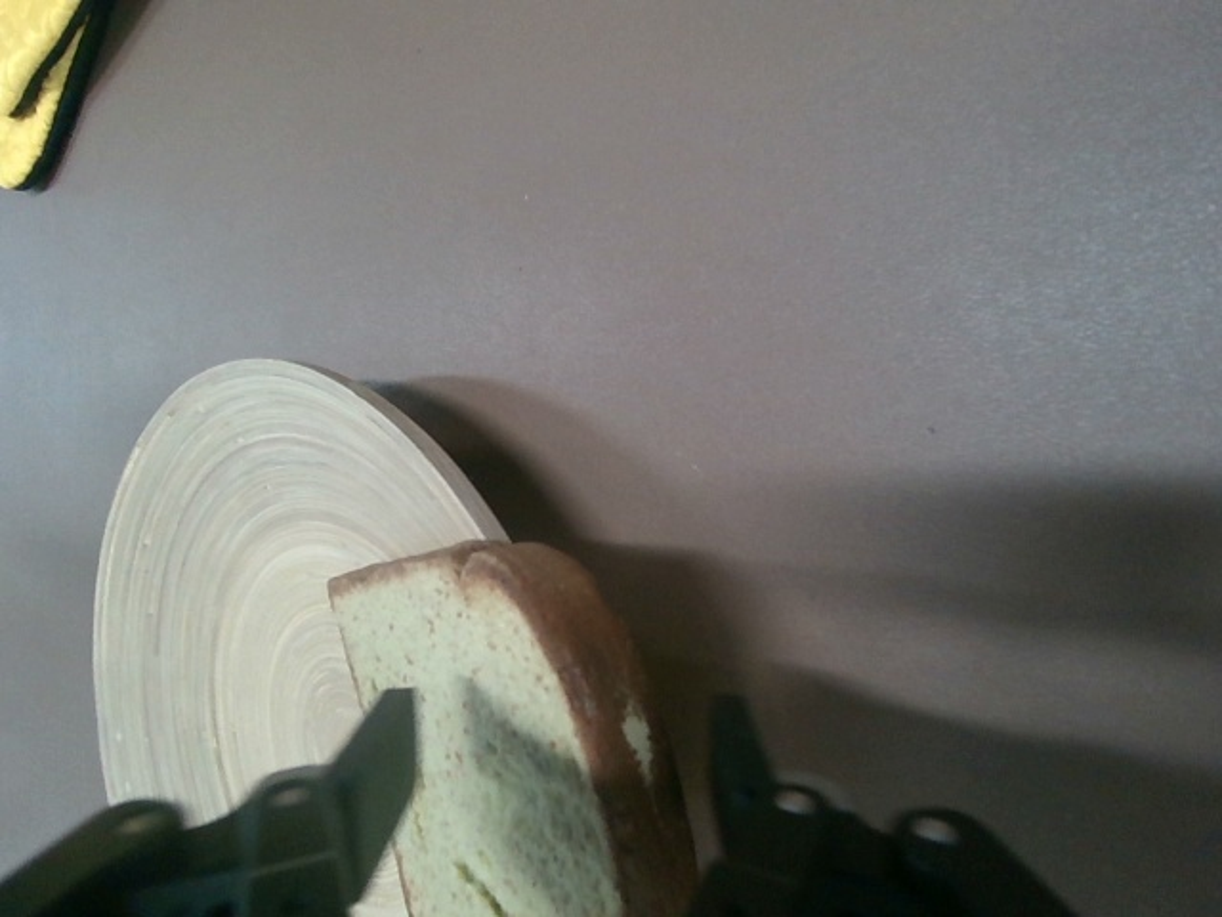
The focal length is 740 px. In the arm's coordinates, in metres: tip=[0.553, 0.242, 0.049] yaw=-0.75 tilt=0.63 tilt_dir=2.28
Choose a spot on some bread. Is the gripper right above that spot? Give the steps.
Bread: pixel (545, 810)
Spot straight below the gripper: (567, 730)
Gap right in the image ≈ 0.004 m
Gap up in the image ≈ -0.011 m
Image right, in the arm's axes = (cos(yaw), sin(yaw)) = (cos(-0.75), sin(-0.75)) = (0.732, -0.682)
Image up, in the arm's axes = (-sin(yaw), cos(yaw)) = (0.682, 0.732)
Move = gap right × image right + gap up × image up = 0.004 × (0.732, -0.682) + (-0.011) × (0.682, 0.732) = (-0.005, -0.011) m
Goal = tip + move = (0.553, 0.242) + (-0.005, -0.011) = (0.548, 0.231) m
Distance to move = √((-0.005)² + (-0.011)²) = 0.012 m
Lined up (within 0.02 m)? 0.012 < 0.02, so yes
